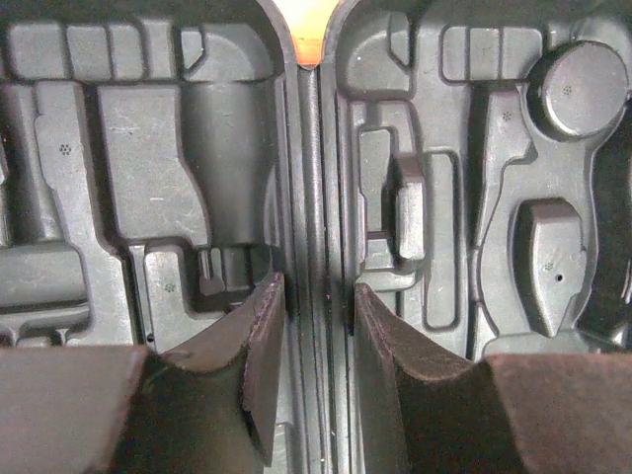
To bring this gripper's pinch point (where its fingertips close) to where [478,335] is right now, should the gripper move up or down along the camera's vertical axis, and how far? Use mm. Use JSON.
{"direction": "down", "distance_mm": 23}

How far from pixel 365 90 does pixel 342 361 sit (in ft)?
0.339

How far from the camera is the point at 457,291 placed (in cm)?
16.4

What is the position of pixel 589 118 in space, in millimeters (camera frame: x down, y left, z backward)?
(-48, -104, -149)

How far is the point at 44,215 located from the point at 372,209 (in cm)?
12.1

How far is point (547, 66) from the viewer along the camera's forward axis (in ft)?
0.479

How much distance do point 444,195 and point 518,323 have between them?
66 millimetres

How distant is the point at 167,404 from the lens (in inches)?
1.53

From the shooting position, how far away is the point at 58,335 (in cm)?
14.0

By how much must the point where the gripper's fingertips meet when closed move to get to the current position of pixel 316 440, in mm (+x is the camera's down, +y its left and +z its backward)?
(61, 1, -2)

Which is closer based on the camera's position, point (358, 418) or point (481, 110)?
point (358, 418)

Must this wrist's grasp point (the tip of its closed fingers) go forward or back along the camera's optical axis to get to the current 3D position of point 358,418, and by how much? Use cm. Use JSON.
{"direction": "back", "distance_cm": 5.1}

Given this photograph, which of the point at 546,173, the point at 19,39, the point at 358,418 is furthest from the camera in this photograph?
the point at 546,173

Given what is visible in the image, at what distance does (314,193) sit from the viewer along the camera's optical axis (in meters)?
0.137

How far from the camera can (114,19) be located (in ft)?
0.432

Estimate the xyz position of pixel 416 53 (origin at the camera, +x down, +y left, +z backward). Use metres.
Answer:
(-0.071, -0.036, -0.146)

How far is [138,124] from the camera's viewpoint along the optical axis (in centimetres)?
13.8

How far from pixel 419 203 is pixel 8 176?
14.7 cm

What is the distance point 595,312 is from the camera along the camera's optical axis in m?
0.169

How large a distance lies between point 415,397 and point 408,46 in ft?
0.454

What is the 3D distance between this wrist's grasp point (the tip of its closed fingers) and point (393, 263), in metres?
0.031

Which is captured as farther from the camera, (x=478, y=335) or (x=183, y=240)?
(x=478, y=335)

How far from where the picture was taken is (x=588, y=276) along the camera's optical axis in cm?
16.8

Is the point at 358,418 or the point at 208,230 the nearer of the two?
the point at 358,418

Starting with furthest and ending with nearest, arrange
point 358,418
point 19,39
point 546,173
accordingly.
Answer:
point 546,173
point 19,39
point 358,418

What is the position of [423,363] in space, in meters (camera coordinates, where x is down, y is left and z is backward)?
(0.023, -0.019, -0.072)

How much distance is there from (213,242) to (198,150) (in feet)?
0.114
